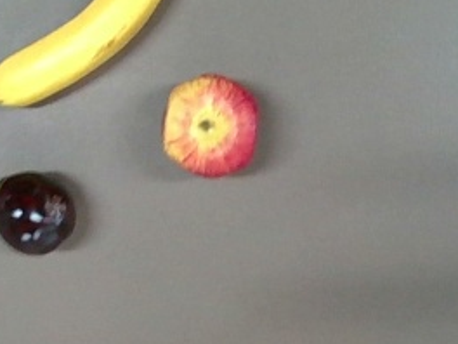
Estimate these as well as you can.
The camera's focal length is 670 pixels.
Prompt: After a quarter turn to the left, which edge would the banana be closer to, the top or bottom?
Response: bottom

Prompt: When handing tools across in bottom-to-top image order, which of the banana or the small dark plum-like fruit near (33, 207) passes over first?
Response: the small dark plum-like fruit

